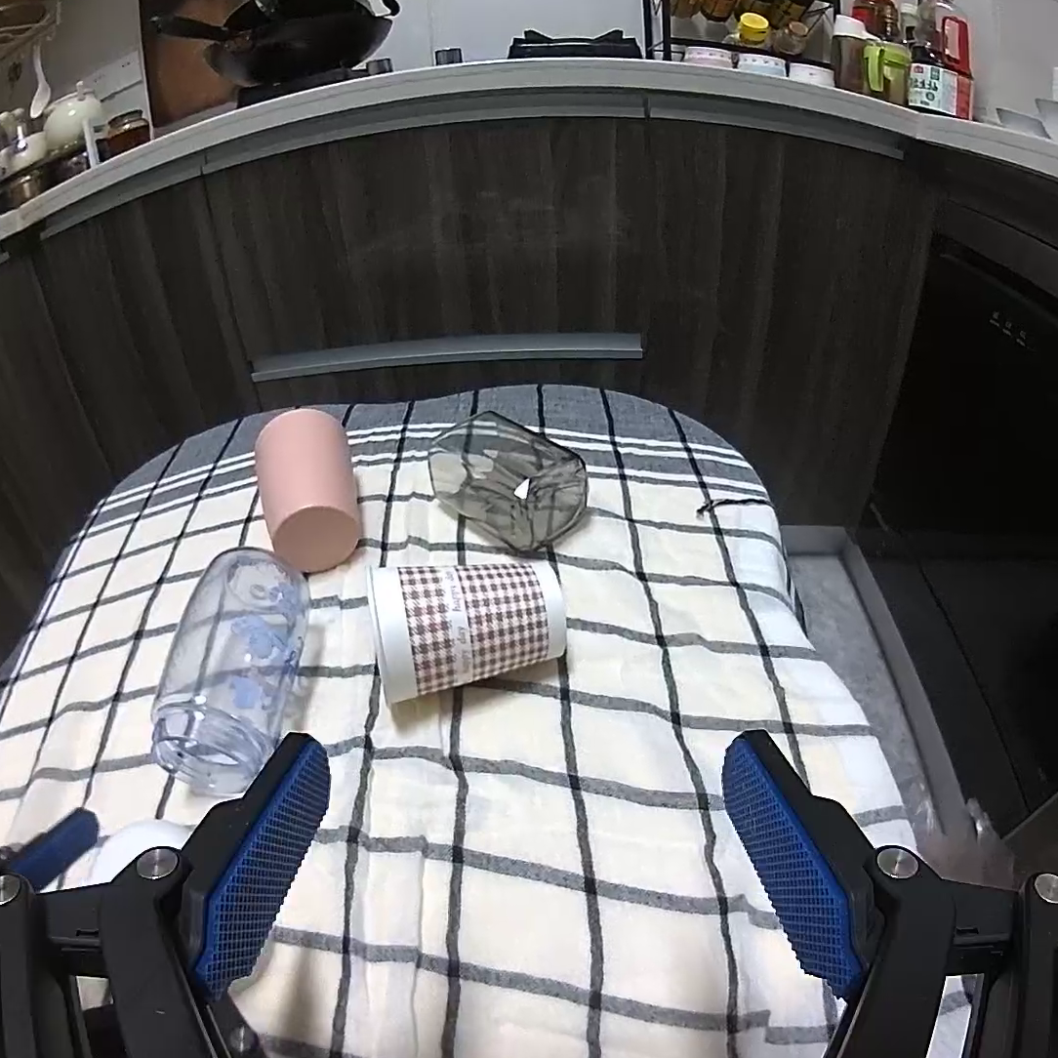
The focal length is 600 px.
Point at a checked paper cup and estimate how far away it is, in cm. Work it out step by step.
Pixel: (463, 631)
Edges: (375, 637), (563, 619)
Span in the image = sqrt((563 - 375)^2 + (637 - 619)^2) = 189 px
Real span: about 9.0 cm
Distance = focal length * real span / span in the image = 600 * 9.0 / 189 = 28.6 cm
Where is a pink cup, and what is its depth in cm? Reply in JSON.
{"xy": [306, 489], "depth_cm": 36.1}
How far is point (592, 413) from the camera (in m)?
0.518
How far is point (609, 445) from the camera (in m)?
0.479
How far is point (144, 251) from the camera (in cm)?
66.9
